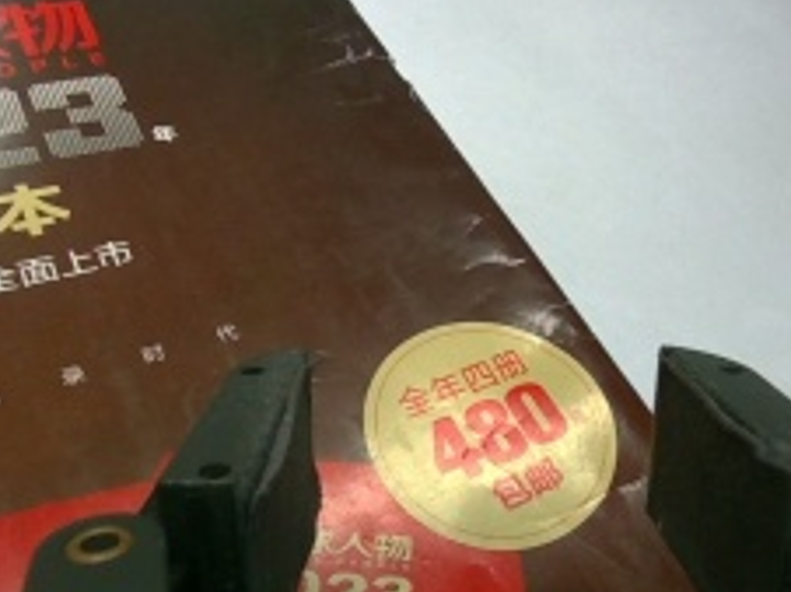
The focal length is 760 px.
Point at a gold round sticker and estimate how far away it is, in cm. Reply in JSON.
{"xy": [491, 446], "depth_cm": 12.9}
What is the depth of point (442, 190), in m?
0.161
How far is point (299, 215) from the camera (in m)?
0.150
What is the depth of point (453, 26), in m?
0.207
